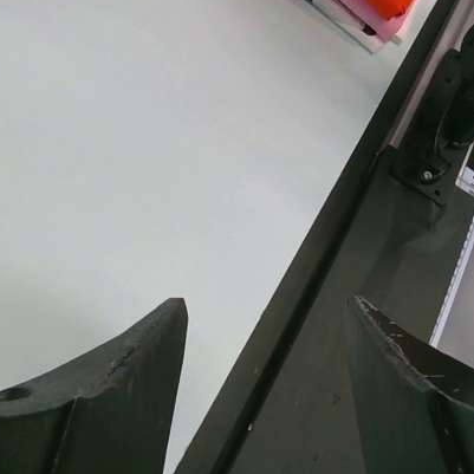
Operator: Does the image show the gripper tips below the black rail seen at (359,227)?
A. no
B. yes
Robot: B.
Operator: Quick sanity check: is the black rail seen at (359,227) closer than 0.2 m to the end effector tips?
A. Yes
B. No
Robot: B.
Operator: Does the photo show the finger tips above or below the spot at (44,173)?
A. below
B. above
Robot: A.
